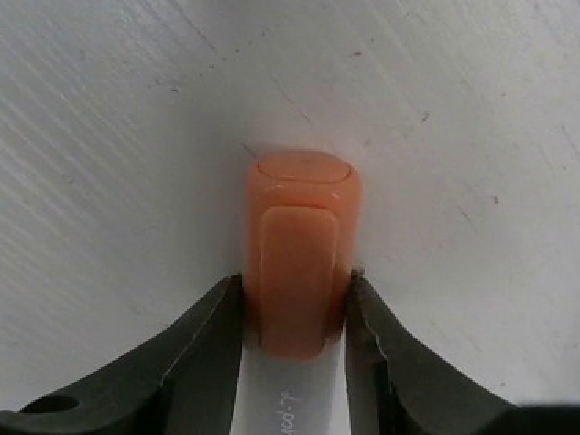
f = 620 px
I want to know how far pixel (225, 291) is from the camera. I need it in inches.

About 5.1in

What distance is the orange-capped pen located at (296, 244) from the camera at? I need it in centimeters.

About 12.3cm

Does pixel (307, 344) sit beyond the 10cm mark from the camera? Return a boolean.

True

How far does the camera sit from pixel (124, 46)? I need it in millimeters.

About 116mm

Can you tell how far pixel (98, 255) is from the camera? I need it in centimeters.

About 14.4cm

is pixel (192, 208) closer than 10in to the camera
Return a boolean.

True

